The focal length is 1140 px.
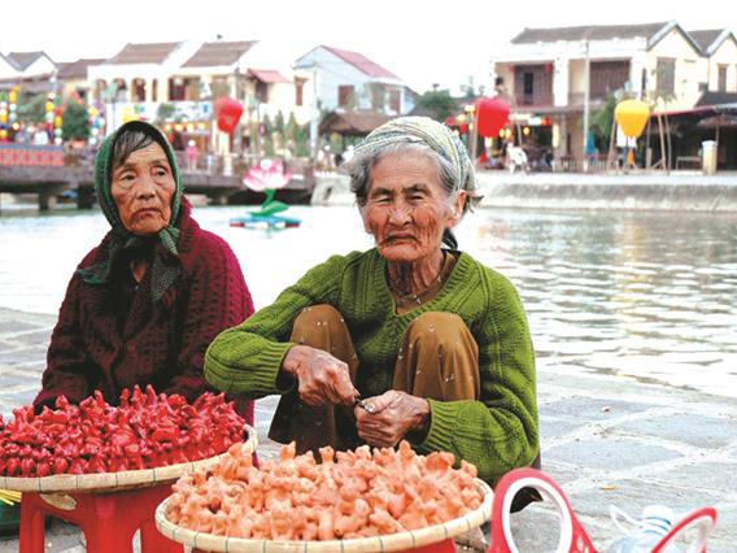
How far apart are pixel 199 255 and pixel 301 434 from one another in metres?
0.63

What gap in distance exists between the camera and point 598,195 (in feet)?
89.8

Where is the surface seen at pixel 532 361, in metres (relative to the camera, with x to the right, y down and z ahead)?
(0.35, 0.18, 2.45)

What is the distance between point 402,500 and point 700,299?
316 inches

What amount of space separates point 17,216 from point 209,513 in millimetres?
25960

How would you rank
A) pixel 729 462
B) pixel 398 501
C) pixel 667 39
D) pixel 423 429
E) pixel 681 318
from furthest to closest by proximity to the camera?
pixel 667 39 → pixel 681 318 → pixel 729 462 → pixel 423 429 → pixel 398 501

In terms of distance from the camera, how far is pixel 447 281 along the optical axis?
99.6 inches

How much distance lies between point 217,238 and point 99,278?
0.33 metres

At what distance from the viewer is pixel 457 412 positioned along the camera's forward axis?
2243mm

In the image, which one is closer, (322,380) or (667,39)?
(322,380)

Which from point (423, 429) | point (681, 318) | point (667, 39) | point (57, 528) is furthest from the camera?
point (667, 39)

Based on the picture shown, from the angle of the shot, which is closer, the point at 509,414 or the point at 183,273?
the point at 509,414

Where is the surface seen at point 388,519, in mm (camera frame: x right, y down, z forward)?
(29, 345, 1618)

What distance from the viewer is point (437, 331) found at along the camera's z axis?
2292 mm

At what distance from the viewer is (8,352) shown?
574 centimetres

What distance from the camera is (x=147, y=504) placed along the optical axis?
213cm

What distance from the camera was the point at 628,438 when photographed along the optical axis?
12.6ft

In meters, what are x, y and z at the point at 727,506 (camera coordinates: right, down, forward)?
(0.95, 0.61, 3.01)

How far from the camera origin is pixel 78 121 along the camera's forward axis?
153 ft

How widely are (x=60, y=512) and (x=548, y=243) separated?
14267 millimetres

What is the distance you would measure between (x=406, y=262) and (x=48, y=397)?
983 mm

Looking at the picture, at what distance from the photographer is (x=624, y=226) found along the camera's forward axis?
20135 millimetres

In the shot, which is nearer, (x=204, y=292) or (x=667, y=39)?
(x=204, y=292)
